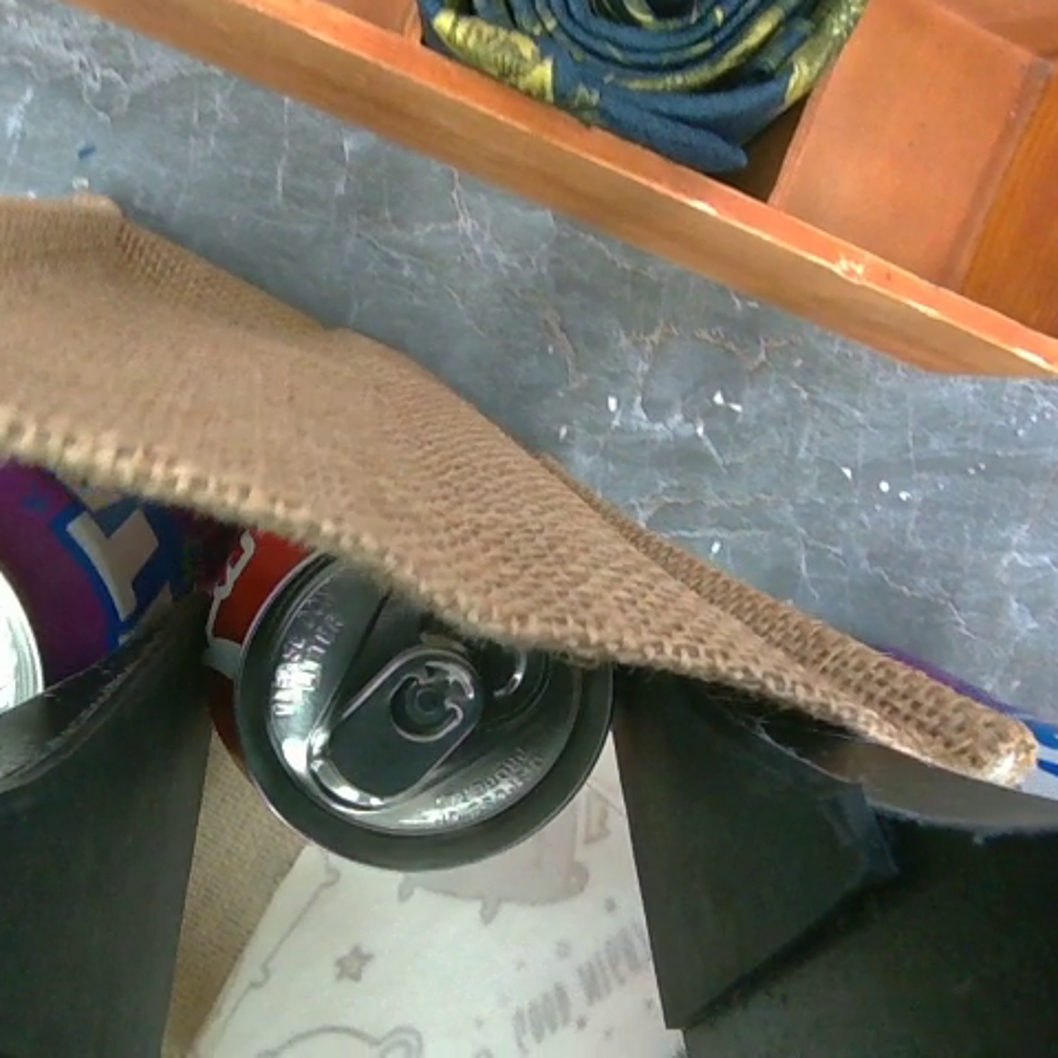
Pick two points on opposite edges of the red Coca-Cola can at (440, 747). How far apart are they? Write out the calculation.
Actual size ≈ 5.7 cm
Edges: (207, 653), (566, 799)
Size in pixels = √((566 − 207)² + (799 − 653)²) = 388 px
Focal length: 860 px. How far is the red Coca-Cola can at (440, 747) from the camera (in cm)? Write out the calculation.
Distance = focal length × actual size / size in pixels = 860 × 5.7 / 388 = 12.6 cm
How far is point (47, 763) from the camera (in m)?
0.080
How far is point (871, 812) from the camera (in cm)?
6.4
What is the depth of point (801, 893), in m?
0.071
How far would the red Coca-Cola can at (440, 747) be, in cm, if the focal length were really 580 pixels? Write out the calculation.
Distance = focal length × actual size / size in pixels = 580 × 5.7 / 388 = 8.5 cm
